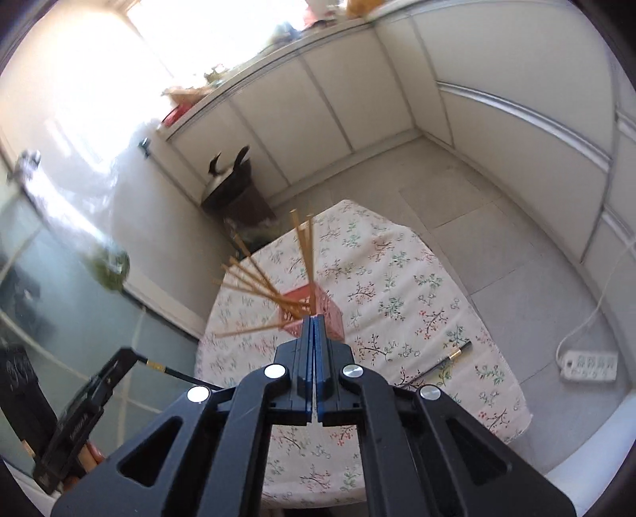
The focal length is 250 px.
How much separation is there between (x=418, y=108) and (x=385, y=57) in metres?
0.316

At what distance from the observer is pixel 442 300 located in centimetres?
37.2

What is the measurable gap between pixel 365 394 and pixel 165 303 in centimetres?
68.7

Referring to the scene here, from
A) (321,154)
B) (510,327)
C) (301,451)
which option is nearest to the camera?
(301,451)

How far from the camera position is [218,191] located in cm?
97.3

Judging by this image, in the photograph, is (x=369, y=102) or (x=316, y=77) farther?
(x=369, y=102)

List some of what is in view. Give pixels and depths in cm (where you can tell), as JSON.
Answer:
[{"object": "pink perforated holder", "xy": [318, 314]}, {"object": "floral tablecloth", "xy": [398, 278], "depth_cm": 44.5}, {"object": "power strip", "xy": [588, 364]}]

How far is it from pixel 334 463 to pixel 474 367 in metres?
0.254

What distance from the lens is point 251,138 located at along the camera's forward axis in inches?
43.93

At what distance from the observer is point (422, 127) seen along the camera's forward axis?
3.509ft

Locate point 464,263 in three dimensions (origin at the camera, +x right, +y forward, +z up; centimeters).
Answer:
(46.7, 66.3, 0.0)

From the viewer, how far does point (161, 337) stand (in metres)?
0.545

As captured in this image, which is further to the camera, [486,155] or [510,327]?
[486,155]

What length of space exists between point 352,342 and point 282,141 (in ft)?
3.609

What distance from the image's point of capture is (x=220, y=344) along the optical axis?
1.865ft

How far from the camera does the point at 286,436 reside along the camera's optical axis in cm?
34.7

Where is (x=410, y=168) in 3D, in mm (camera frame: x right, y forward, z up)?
(477, 1080, 467)

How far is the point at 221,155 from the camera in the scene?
3.776 feet
